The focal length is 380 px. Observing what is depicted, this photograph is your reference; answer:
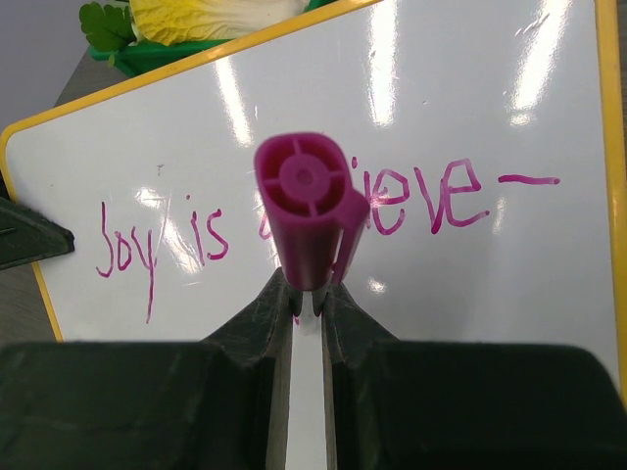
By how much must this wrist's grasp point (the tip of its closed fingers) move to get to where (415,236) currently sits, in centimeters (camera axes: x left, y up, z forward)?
(-4.7, 1.7, 2.0)

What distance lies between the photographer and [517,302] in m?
0.158

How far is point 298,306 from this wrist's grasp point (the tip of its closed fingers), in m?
0.031

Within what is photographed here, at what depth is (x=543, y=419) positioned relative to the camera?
0.031 m

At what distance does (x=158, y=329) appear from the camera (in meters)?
0.240

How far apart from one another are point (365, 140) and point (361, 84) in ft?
0.077

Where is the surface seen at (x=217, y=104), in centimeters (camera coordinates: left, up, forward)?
(4.9, 6.5, 19.1)

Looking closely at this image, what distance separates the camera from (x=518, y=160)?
0.486 ft

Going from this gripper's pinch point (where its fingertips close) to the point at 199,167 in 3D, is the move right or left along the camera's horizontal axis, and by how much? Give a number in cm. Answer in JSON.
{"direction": "left", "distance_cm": 5.9}

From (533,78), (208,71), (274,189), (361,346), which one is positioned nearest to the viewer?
(274,189)

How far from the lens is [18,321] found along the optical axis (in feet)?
1.514

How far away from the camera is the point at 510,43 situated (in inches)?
5.54

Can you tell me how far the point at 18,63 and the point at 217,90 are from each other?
2.217 ft

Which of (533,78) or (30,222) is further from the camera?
(30,222)

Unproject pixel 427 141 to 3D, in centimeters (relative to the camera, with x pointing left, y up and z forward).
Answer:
(-4.7, 3.9, 15.9)

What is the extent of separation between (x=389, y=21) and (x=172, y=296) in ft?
0.608

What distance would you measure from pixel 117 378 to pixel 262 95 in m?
0.169

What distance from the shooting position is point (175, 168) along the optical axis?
0.210 meters

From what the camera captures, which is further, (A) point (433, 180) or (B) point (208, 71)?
(B) point (208, 71)

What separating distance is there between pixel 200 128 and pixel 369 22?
98 millimetres

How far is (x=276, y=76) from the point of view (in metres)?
0.177

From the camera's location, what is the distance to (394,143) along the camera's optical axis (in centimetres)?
16.4

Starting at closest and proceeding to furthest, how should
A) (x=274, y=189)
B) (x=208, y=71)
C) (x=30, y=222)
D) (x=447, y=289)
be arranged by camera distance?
(x=274, y=189)
(x=447, y=289)
(x=208, y=71)
(x=30, y=222)

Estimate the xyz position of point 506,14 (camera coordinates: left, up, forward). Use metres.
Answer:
(-0.070, 0.081, 0.139)

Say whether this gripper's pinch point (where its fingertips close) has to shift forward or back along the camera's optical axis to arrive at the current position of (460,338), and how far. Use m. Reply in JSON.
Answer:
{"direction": "forward", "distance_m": 0.020}

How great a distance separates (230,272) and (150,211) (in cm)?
6.2

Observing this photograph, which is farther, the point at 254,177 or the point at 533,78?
the point at 254,177
